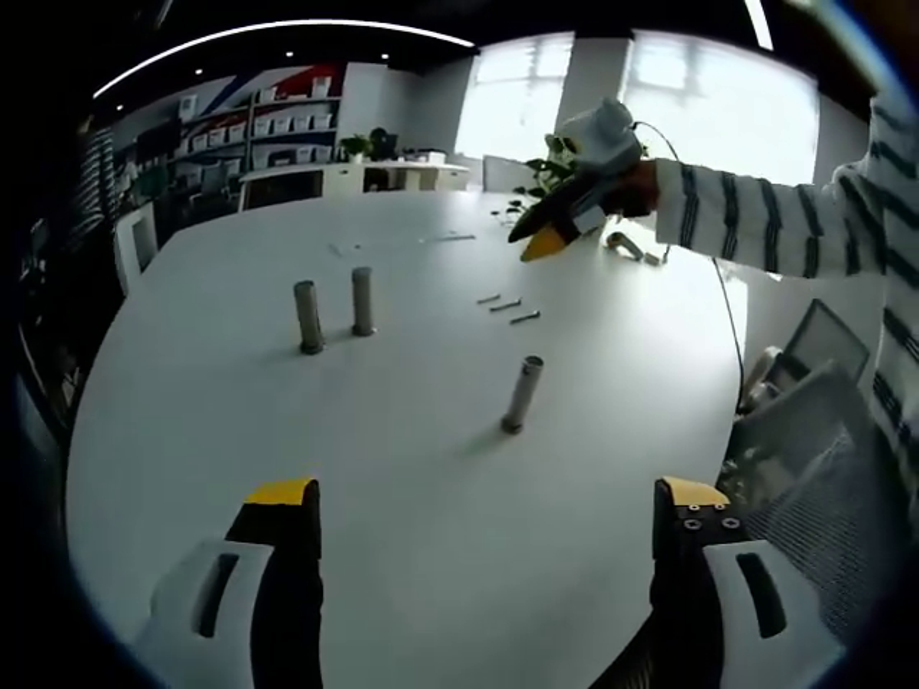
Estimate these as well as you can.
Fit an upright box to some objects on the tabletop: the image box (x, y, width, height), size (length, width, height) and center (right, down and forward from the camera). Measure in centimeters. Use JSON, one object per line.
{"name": "gray metal cylinder", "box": [501, 355, 43, 78], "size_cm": [1.4, 1.2, 6.4], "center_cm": [4.4, 3.8, 20.7]}

